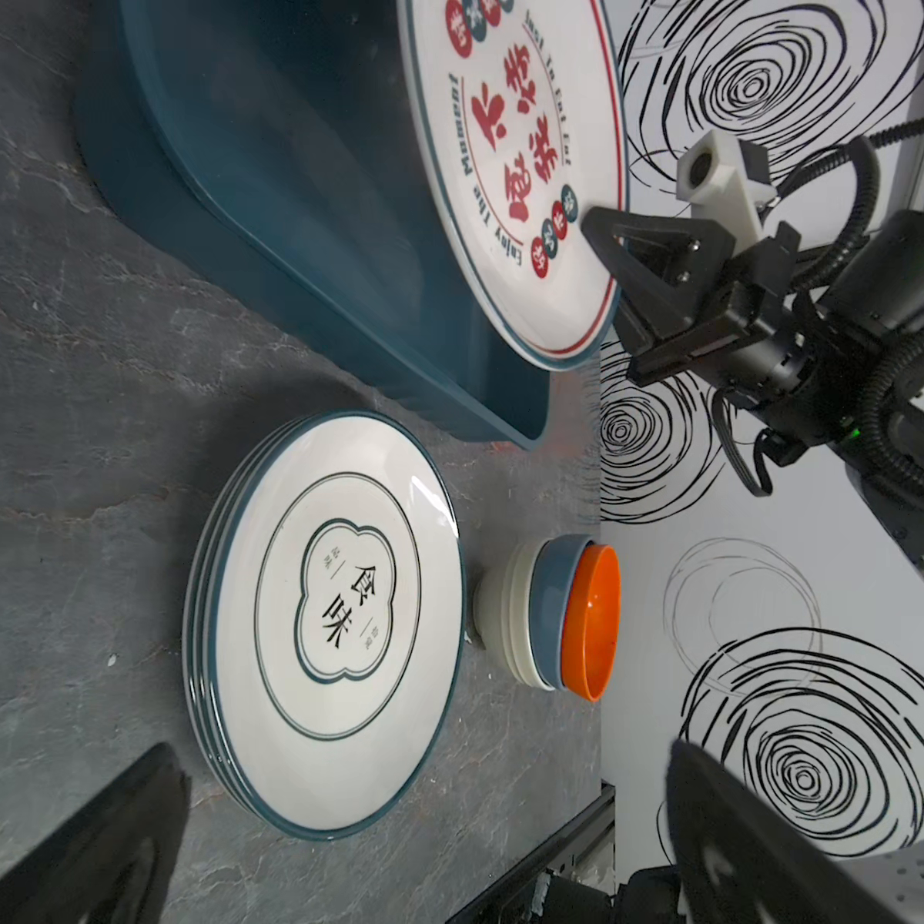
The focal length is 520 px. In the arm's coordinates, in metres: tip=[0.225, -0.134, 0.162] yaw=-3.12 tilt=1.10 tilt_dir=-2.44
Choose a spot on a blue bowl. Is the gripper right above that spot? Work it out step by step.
Blue bowl: at (558, 560)
Going straight down, the gripper lands at: (37, 662)
Offset right in the picture ≈ 0.304 m
Offset up in the picture ≈ 0.025 m
Picture right, in the arm's axes = (cos(yaw), sin(yaw)) = (cos(-3.12), sin(-3.12)) = (-1.000, -0.022)
Picture up, in the arm's axes = (-sin(yaw), cos(yaw)) = (0.022, -1.000)
Move = offset right * picture right + offset up * picture up = 0.304 * (-1.000, -0.022) + 0.025 * (0.022, -1.000) = (-0.303, -0.032) m
New position = tip + move = (0.225, -0.134) + (-0.303, -0.032) = (-0.078, -0.166) m
Distance to move = sqrt((-0.303)^2 + (-0.032)^2) = 0.305 m
Lined up (within 0.02 m)? 0.305 >= 0.02, so no
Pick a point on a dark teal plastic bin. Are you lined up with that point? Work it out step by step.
Dark teal plastic bin: at (240, 107)
Going straight down, the gripper lands at: (37, 662)
Offset right in the picture ≈ 0.065 m
Offset up in the picture ≈ 0.244 m
Picture right, in the arm's axes = (cos(yaw), sin(yaw)) = (cos(-3.12), sin(-3.12)) = (-1.000, -0.022)
Picture up, in the arm's axes = (-sin(yaw), cos(yaw)) = (0.022, -1.000)
Move = offset right * picture right + offset up * picture up = 0.065 * (-1.000, -0.022) + 0.244 * (0.022, -1.000) = (-0.060, -0.245) m
New position = tip + move = (0.225, -0.134) + (-0.060, -0.245) = (0.165, -0.379) m
Distance to move = sqrt((-0.060)^2 + (-0.245)^2) = 0.252 m
Lined up (within 0.02 m)? 0.252 >= 0.02, so no
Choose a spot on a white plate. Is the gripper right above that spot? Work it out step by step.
White plate: at (337, 560)
Going straight down, the gripper lands at: (37, 662)
Offset right in the picture ≈ 0.138 m
Offset up in the picture ≈ 0.029 m
Picture right, in the arm's axes = (cos(yaw), sin(yaw)) = (cos(-3.12), sin(-3.12)) = (-1.000, -0.022)
Picture up, in the arm's axes = (-sin(yaw), cos(yaw)) = (0.022, -1.000)
Move = offset right * picture right + offset up * picture up = 0.138 * (-1.000, -0.022) + 0.029 * (0.022, -1.000) = (-0.137, -0.032) m
New position = tip + move = (0.225, -0.134) + (-0.137, -0.032) = (0.088, -0.166) m
Distance to move = sqrt((-0.137)^2 + (-0.032)^2) = 0.141 m
Lined up (within 0.02 m)? 0.141 >= 0.02, so no
